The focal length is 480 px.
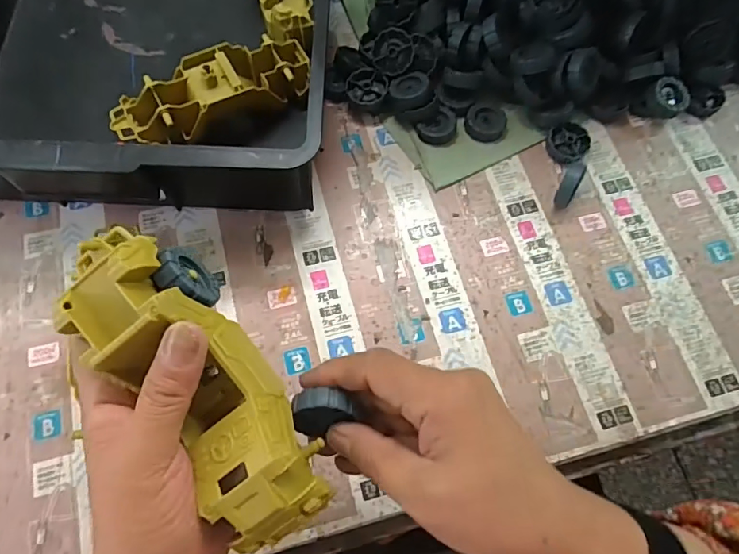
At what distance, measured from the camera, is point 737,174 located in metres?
0.453

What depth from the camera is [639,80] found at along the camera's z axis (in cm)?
46.3

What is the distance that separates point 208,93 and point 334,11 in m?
0.191

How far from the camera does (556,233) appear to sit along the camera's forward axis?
434 millimetres

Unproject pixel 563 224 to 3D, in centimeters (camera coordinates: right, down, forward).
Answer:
(17.5, -4.8, 43.7)

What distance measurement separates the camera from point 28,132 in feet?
1.400

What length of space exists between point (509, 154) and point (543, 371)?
20.4cm

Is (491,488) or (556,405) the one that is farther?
(556,405)

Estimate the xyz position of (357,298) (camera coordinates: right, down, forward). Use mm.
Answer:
(-10, 18, 403)

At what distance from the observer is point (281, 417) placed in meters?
0.235

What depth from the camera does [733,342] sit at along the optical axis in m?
0.403

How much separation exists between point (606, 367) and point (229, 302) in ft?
1.022

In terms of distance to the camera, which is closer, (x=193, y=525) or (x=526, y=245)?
(x=193, y=525)

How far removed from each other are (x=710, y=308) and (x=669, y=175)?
132mm

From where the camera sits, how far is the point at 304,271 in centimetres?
41.0

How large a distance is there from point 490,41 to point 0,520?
0.545 m

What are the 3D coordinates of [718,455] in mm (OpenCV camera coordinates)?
(702, 360, 981)

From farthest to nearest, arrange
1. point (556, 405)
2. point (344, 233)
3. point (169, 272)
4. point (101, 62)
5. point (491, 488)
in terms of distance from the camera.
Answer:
point (101, 62) → point (344, 233) → point (556, 405) → point (169, 272) → point (491, 488)

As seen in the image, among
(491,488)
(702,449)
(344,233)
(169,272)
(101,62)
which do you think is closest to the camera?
(491,488)

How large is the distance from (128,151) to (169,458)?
213 mm

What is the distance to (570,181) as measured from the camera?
414 mm

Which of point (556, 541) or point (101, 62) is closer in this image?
point (556, 541)

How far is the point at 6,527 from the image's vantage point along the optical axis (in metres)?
0.331
